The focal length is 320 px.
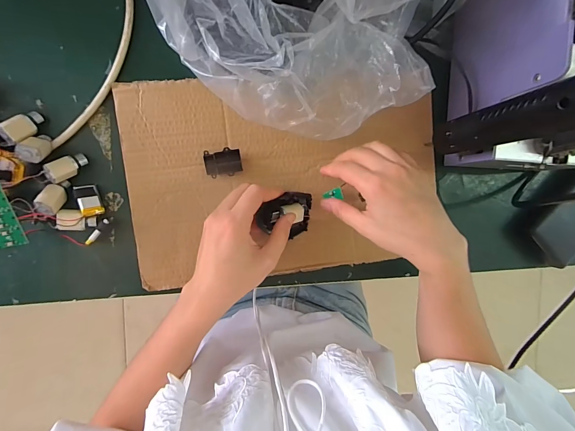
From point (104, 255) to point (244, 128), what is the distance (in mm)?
200

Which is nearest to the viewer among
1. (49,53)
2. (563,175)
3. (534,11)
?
(534,11)

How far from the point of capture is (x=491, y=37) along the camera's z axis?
315 millimetres

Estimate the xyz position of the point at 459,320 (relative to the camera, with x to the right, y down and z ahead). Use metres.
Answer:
(0.167, 0.102, 0.309)

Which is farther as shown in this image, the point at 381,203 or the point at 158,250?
the point at 158,250

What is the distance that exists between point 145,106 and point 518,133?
33.8 cm

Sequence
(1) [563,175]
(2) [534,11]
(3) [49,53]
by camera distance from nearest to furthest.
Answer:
(2) [534,11], (3) [49,53], (1) [563,175]

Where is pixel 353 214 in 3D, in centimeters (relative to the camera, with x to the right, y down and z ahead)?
(6.4, -0.1, 30.8)

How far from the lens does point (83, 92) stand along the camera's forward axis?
0.33 meters

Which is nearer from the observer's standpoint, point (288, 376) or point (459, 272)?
point (459, 272)

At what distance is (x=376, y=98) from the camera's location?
30.0 centimetres

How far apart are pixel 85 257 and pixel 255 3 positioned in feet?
0.96

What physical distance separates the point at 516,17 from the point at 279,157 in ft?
0.83

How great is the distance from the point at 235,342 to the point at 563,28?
42.7 centimetres

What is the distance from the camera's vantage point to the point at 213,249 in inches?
11.21

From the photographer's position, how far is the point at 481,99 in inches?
12.87

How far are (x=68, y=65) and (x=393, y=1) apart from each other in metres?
0.32

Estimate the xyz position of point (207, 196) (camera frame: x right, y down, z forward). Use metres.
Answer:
(-0.087, -0.020, 0.344)

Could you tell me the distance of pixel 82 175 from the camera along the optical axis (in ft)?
1.08

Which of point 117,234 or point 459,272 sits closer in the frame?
point 459,272

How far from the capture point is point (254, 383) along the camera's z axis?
294mm

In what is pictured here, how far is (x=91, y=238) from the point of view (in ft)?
1.04

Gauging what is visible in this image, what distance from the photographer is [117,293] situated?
344mm
